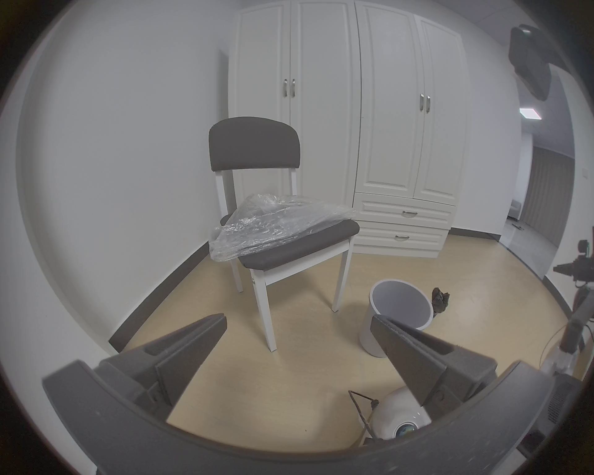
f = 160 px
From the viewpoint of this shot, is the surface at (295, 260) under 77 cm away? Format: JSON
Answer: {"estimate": true}
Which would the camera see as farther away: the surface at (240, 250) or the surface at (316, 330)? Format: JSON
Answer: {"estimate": "surface at (316, 330)"}
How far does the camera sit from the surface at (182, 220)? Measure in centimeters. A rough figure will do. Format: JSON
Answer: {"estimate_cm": 85}
